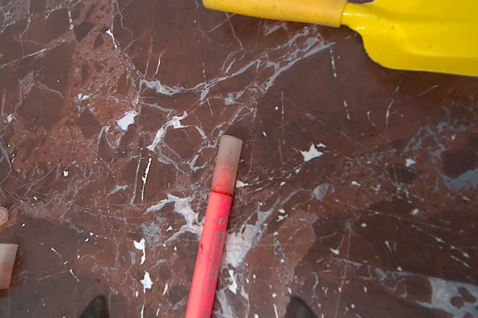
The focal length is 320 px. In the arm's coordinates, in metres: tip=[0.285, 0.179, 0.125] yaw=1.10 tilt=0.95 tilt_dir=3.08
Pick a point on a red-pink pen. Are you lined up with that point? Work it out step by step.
Red-pink pen: at (207, 273)
Where the gripper would land if it went straight down: (285, 285)
Error right in the image ≈ -0.044 m
Error up in the image ≈ 0.005 m
Image right, in the arm's axes = (cos(yaw), sin(yaw)) = (cos(1.10), sin(1.10)) = (0.454, 0.891)
Image up, in the arm's axes = (-sin(yaw), cos(yaw)) = (-0.891, 0.454)
Move = error right × image right + error up × image up = -0.044 × (0.454, 0.891) + 0.005 × (-0.891, 0.454) = (-0.024, -0.037) m
New position = tip + move = (0.285, 0.179) + (-0.024, -0.037) = (0.261, 0.142) m
Length of the move = √((-0.024)² + (-0.037)²) = 0.044 m
Lined up (within 0.02 m)? 0.044 ≥ 0.02, so no
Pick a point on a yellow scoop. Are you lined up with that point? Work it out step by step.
Yellow scoop: at (466, 6)
Where the gripper would land if it went straight down: (285, 285)
Error right in the image ≈ 0.118 m
Error up in the image ≈ 0.133 m
Image right, in the arm's axes = (cos(yaw), sin(yaw)) = (cos(1.10), sin(1.10)) = (0.454, 0.891)
Image up, in the arm's axes = (-sin(yaw), cos(yaw)) = (-0.891, 0.454)
Move = error right × image right + error up × image up = 0.118 × (0.454, 0.891) + 0.133 × (-0.891, 0.454) = (-0.065, 0.166) m
New position = tip + move = (0.285, 0.179) + (-0.065, 0.166) = (0.220, 0.345) m
Length of the move = √((-0.065)² + 0.166²) = 0.178 m
Lined up (within 0.02 m)? 0.178 ≥ 0.02, so no
